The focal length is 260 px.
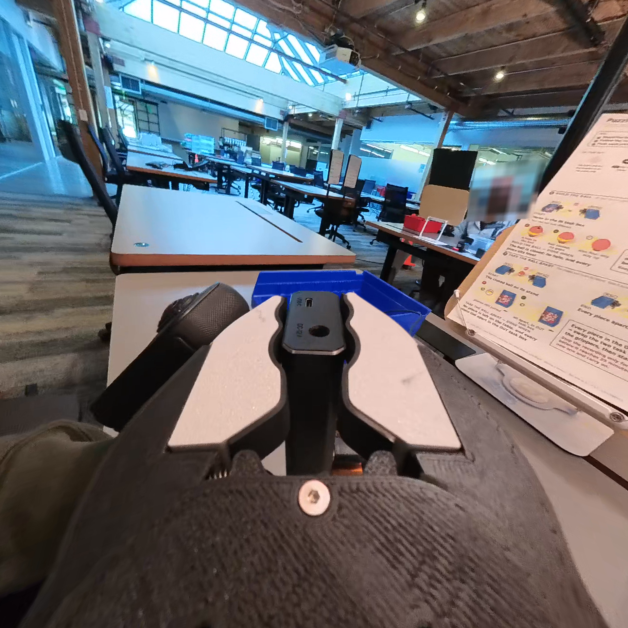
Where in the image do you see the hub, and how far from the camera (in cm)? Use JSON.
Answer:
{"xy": [312, 343], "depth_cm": 9.9}

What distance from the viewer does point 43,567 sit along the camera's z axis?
15.6cm

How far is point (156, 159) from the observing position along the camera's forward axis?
3.143 m

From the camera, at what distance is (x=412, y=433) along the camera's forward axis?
0.215 feet

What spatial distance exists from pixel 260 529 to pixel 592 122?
3.323 ft

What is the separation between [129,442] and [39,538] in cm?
18.3

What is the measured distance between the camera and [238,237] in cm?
92.5

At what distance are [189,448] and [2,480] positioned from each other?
20.8cm

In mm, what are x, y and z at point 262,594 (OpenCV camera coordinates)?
(-8, 42, 39)

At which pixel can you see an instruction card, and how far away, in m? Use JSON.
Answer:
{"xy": [543, 288], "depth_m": 0.416}

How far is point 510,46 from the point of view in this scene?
177.59 inches

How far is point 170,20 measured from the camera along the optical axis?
16.104ft

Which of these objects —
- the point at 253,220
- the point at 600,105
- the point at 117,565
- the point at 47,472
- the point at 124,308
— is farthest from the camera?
the point at 253,220

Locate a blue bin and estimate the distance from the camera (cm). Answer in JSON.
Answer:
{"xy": [380, 292], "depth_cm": 62.2}

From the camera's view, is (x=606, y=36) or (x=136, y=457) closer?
(x=136, y=457)

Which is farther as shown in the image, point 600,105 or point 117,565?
point 600,105

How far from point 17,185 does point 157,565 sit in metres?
6.202

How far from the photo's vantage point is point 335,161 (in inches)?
109.67

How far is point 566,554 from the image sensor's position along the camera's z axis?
0.046 metres

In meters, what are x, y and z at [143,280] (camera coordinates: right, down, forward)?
(-0.403, -0.080, 0.624)
